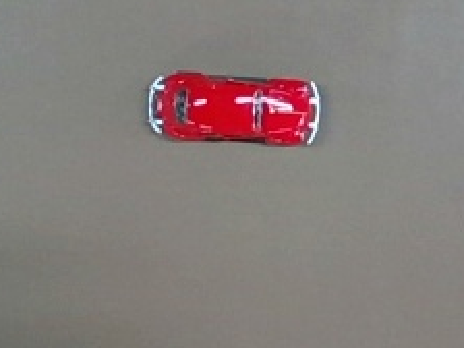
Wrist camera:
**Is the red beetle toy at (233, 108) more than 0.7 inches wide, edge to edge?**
Yes.

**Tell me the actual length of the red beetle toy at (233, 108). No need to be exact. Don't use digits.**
Five inches.

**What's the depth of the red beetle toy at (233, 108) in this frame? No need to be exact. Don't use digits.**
Twenty-one inches.

